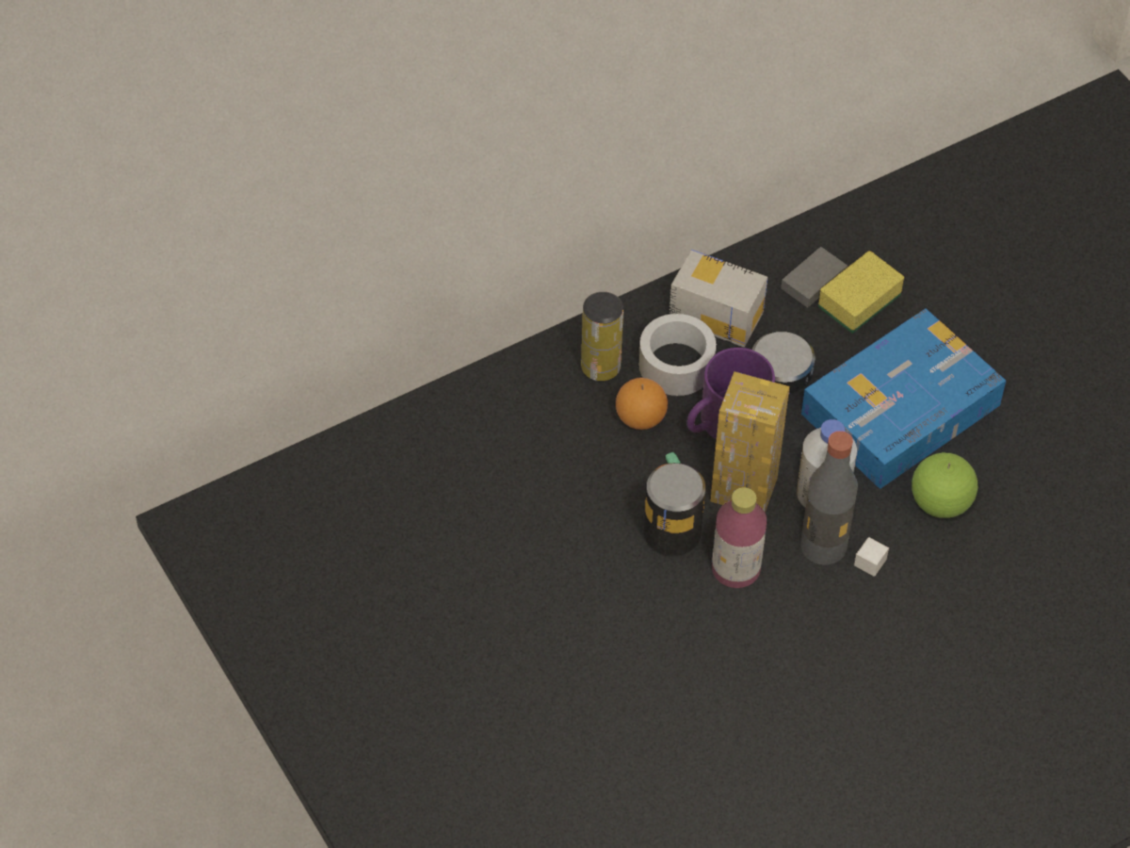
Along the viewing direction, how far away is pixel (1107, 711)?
The distance between the camera and pixel (1107, 711) comes out to 340cm.
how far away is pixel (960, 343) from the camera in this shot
Pixel (960, 343) has a depth from the camera of 366cm.
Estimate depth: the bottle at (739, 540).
The depth of the bottle at (739, 540) is 341cm.
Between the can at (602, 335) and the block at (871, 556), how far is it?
A string stretched from the block at (871, 556) to the can at (602, 335) would measure 46cm.
